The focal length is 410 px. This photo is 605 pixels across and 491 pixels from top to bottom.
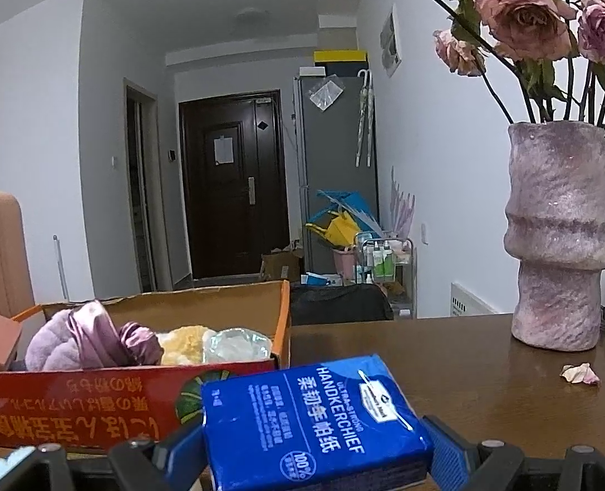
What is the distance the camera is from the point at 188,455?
0.102 metres

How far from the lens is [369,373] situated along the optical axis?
0.140 m

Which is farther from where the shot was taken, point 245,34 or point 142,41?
point 245,34

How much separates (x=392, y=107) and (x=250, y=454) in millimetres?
2398

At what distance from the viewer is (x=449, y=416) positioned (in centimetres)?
28.1

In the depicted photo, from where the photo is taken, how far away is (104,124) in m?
2.884

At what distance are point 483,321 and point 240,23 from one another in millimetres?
4164

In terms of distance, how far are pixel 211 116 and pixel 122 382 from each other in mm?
4823

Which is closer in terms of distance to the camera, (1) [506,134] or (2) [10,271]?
(2) [10,271]

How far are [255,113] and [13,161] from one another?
2.826 m

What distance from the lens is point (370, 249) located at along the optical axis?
1.907m

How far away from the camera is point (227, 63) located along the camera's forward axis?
4.535 metres

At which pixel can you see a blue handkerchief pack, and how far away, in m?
(310, 428), 0.118 m

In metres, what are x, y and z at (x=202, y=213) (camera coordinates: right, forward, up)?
(-1.179, 4.820, 0.405)

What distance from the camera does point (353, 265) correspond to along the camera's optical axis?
100.24 inches

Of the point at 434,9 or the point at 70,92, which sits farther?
the point at 70,92

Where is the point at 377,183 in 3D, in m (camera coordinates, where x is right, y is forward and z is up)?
(0.536, 2.983, 0.461)

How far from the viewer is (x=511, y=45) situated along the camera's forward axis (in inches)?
10.14
